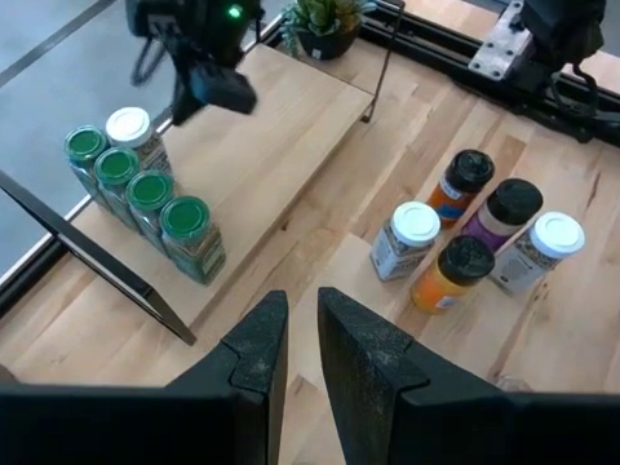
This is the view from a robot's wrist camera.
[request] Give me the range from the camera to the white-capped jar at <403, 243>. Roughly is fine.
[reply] The camera is 41 cm from the white-capped jar at <403, 243>.
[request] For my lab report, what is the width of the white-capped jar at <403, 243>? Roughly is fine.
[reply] Maybe 5 cm.
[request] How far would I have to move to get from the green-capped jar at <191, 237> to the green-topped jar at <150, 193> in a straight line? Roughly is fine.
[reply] Roughly 6 cm.
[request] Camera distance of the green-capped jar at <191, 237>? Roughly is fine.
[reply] 36 cm, roughly.
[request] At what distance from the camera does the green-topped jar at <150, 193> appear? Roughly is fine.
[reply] Around 38 cm.
